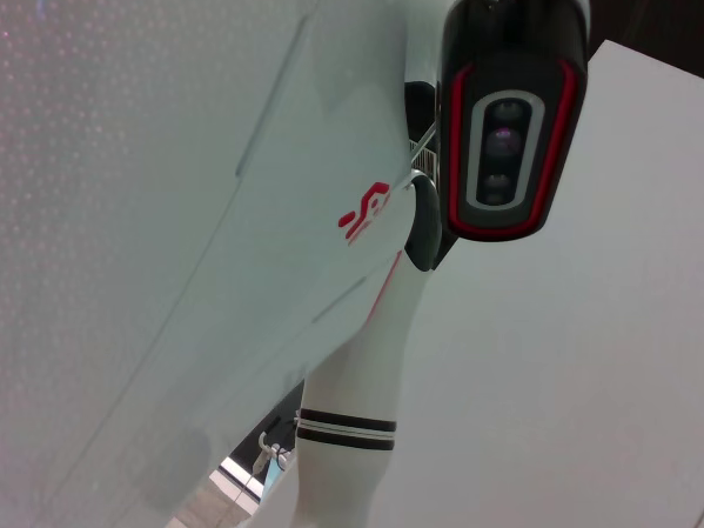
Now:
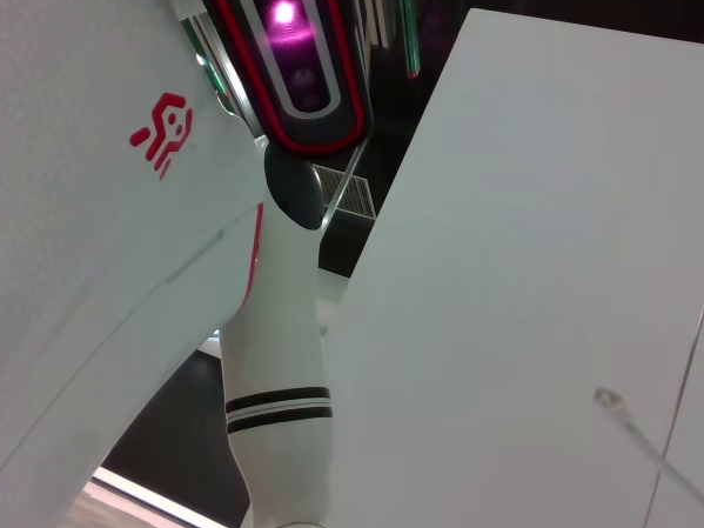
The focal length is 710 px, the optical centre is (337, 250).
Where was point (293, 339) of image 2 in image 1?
[390, 372]
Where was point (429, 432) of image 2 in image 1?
[469, 453]
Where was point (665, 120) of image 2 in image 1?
out of view
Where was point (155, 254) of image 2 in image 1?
[316, 304]
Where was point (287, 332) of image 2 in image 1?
[387, 364]
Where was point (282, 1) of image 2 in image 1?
[509, 126]
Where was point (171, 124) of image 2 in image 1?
[372, 207]
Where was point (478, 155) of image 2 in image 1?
[577, 193]
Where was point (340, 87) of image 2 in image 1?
[527, 192]
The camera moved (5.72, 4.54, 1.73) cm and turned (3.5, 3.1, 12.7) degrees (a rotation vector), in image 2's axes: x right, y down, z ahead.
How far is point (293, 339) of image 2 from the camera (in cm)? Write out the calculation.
Same point in image 1: (390, 372)
Lens distortion: small
Corrected for the turn = (390, 372) rotated by (-3.5, -3.1, -12.7) degrees = (383, 406)
Shift in x = 383 - 293 = 90 px
Pixels from centre = 383 - 337 = 46 px
Depth = (focal length * move right - pixels from centre * move ahead) / shift = (710 * 5.72 - 46 * 1.73) / 90 = (4061.2 - 79.58) / 90 = 3981.62 / 90 = 44.2 cm
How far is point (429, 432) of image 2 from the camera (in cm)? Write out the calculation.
Same point in image 1: (469, 453)
Lens distortion: small
Corrected for the turn = (469, 453) rotated by (-3.5, -3.1, -12.7) degrees = (478, 468)
Shift in x = 478 - 429 = 49 px
Pixels from centre = 478 - 337 = 141 px
Depth = (focal length * move right - pixels from centre * move ahead) / shift = (710 * 5.72 - 141 * 1.73) / 49 = (4061.2 - 243.93) / 49 = 3817.27 / 49 = 77.9 cm
